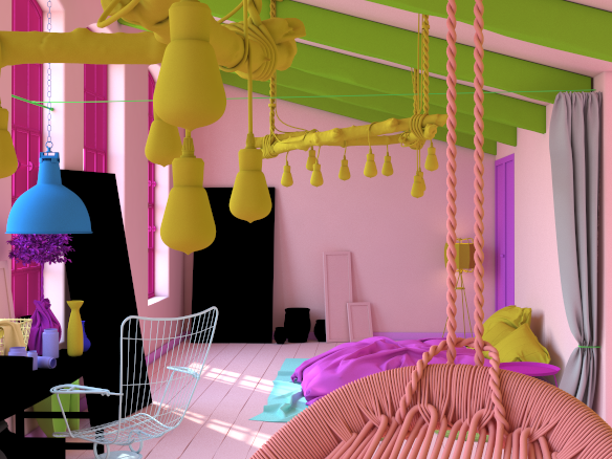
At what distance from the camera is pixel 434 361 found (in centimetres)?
901

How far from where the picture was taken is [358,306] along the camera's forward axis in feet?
43.6

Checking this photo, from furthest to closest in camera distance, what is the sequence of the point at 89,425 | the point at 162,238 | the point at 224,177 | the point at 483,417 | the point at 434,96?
1. the point at 224,177
2. the point at 434,96
3. the point at 89,425
4. the point at 162,238
5. the point at 483,417

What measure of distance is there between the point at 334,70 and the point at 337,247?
4.19m

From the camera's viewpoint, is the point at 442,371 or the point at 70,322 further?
the point at 70,322

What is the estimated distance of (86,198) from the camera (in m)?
8.32

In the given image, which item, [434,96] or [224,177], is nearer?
[434,96]

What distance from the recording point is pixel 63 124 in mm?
8123

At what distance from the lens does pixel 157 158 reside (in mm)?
2450

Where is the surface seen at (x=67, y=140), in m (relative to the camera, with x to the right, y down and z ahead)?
(-2.10, -0.78, 8.19)

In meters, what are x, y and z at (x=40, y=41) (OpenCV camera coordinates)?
(-0.66, -0.47, 2.30)

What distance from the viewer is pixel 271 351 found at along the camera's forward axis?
12.3 meters

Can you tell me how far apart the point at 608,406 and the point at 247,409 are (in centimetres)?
325

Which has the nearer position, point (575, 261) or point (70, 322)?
point (70, 322)

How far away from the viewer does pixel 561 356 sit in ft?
29.1

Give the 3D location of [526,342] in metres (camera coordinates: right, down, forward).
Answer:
(2.16, 1.10, 9.08)

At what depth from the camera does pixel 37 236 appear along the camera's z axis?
6558 mm

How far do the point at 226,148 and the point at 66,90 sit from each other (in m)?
5.42

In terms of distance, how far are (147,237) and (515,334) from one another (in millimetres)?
4546

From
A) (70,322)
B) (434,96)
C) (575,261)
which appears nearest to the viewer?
(70,322)

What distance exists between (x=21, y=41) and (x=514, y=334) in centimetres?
770

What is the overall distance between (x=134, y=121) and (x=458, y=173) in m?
4.96

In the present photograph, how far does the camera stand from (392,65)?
959 centimetres
